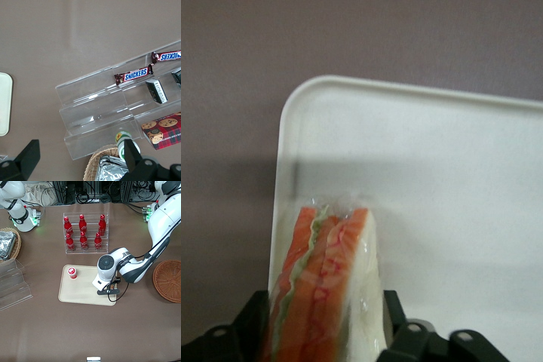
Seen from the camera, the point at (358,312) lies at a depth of 7 inches.
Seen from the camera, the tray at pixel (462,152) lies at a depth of 8 inches.
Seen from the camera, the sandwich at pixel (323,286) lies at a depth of 6 inches.
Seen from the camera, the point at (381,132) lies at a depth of 8 inches.
